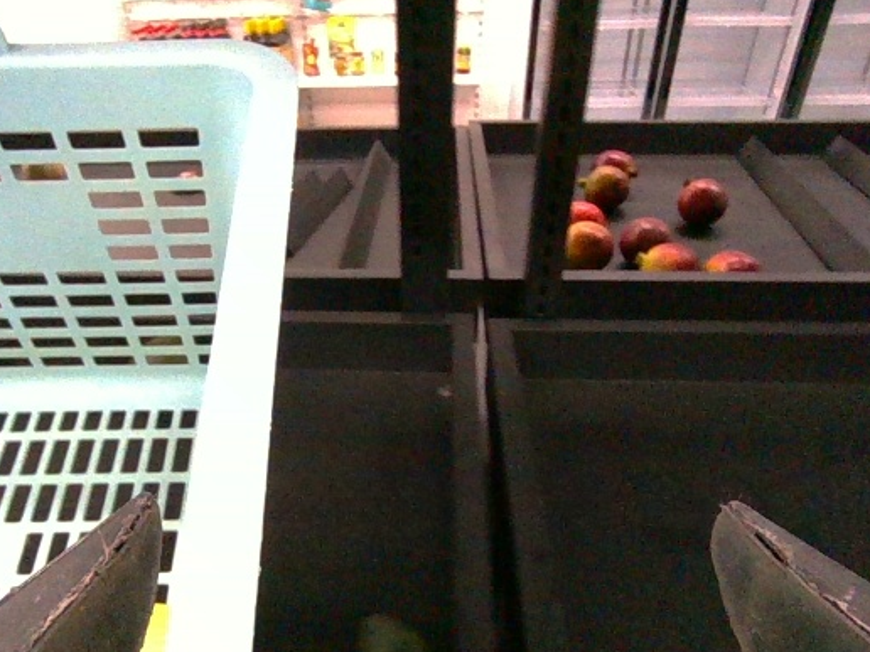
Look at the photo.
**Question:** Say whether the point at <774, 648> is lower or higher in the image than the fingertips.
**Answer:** The point at <774, 648> is lower in the image.

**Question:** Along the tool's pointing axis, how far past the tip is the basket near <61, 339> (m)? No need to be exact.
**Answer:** Roughly 0.26 meters.

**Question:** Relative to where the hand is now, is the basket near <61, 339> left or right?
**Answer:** I'm going with left.

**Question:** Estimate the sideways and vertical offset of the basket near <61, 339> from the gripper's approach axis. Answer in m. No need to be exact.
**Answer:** You'd move 0.19 meters left and 0.10 meters down.

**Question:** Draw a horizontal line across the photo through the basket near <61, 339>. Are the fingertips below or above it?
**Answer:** The fingertips appear below the basket near <61, 339> in the photo.

